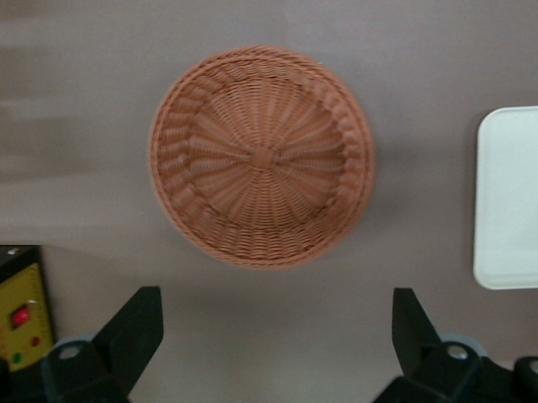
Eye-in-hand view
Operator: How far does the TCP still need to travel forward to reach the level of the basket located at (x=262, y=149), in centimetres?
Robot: 38.8 centimetres in the pointing direction.
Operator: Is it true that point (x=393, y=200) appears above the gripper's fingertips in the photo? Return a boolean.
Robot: True.
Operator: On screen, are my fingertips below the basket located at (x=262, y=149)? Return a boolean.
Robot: True.
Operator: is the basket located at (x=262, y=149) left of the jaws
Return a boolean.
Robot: true
